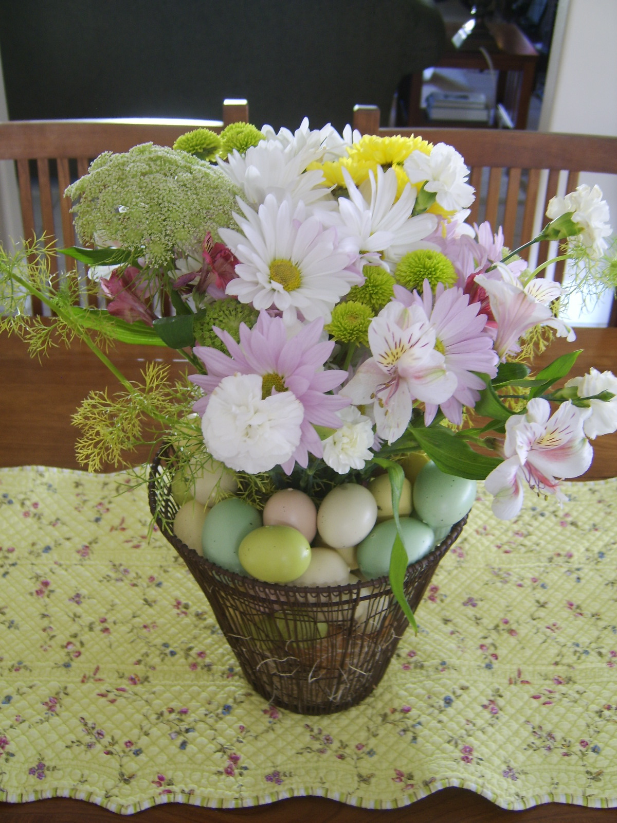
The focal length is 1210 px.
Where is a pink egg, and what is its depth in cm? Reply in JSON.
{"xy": [292, 512], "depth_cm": 83.1}
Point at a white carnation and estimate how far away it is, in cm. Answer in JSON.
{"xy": [251, 425], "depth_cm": 69.3}
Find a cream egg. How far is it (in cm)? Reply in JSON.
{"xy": [346, 515], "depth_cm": 81.8}
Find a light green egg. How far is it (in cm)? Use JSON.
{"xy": [385, 542], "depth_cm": 82.3}
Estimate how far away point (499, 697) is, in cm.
91.7
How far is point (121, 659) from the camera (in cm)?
95.1
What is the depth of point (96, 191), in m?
0.760
